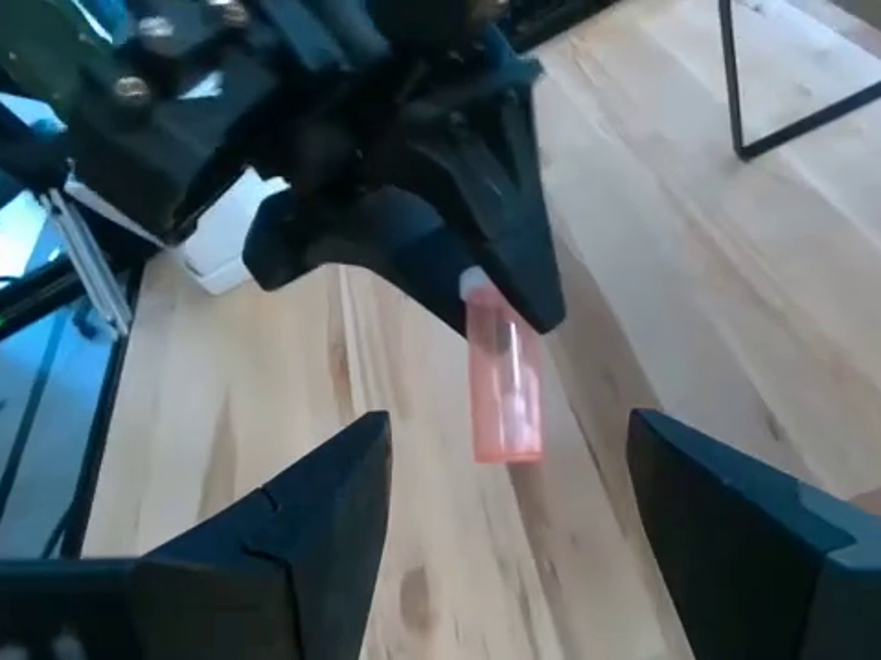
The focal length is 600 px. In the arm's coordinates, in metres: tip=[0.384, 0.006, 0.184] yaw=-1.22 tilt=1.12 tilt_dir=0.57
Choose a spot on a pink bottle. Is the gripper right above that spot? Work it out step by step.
Pink bottle: at (501, 337)
Going straight down, the gripper lands at: (682, 656)
Error right in the image ≈ -0.020 m
Error up in the image ≈ 0.066 m
Image right, in the arm's axes = (cos(yaw), sin(yaw)) = (cos(-1.22), sin(-1.22)) = (0.344, -0.939)
Image up, in the arm's axes = (-sin(yaw), cos(yaw)) = (0.939, 0.344)
Move = error right · image right + error up · image up = -0.020 · (0.344, -0.939) + 0.066 · (0.939, 0.344) = (0.055, 0.041) m
Target = tip + move = (0.384, 0.006) + (0.055, 0.041) = (0.439, 0.047) m
Distance to move = √(0.055² + 0.041²) = 0.069 m
Lined up (within 0.02 m)? 0.069 ≥ 0.02, so no
